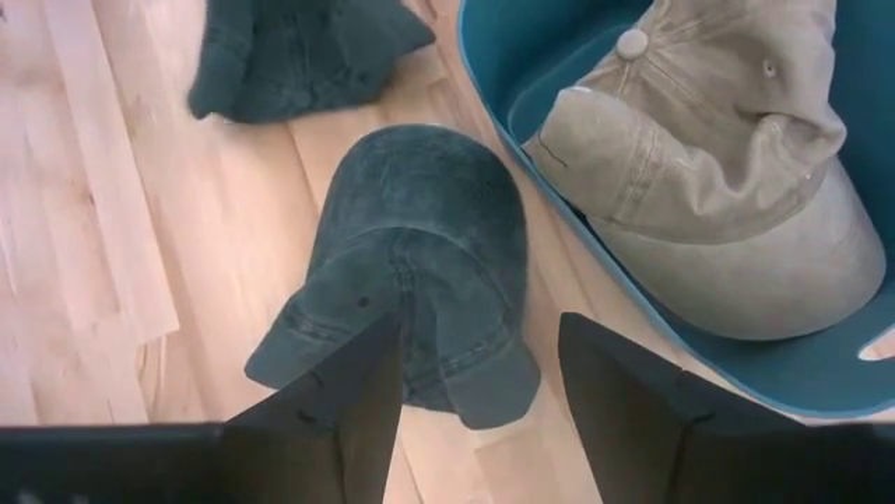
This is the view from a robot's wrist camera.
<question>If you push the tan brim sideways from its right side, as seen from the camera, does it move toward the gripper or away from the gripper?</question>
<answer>toward the gripper</answer>
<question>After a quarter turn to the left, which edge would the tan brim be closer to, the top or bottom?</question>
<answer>top</answer>
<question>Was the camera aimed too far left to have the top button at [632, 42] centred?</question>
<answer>yes</answer>
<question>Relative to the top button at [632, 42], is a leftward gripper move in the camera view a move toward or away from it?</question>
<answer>away from</answer>
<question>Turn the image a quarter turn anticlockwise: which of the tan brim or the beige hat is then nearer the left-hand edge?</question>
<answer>the beige hat</answer>
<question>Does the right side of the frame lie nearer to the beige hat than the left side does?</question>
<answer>yes</answer>
